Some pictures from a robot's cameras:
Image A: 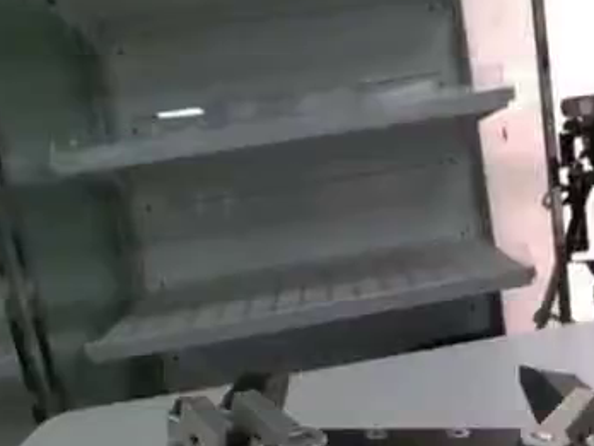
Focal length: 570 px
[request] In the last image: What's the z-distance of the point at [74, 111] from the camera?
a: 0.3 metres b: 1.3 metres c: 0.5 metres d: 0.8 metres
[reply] b
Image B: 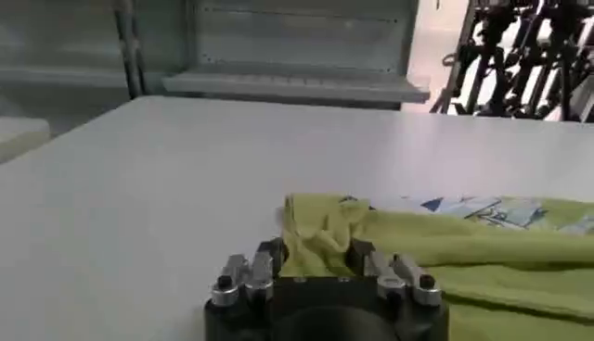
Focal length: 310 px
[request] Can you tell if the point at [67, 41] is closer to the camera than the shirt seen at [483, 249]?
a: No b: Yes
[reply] a
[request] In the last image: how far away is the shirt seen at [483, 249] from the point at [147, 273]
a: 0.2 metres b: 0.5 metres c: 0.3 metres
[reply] a
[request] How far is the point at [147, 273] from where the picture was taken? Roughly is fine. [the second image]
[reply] 0.2 metres.
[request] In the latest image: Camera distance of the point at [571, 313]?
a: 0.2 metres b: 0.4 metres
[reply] a
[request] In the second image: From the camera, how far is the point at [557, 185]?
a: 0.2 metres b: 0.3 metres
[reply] b
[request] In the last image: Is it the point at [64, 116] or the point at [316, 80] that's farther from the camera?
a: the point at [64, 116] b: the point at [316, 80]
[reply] a
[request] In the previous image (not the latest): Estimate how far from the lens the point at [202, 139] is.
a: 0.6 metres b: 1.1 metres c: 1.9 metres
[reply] b
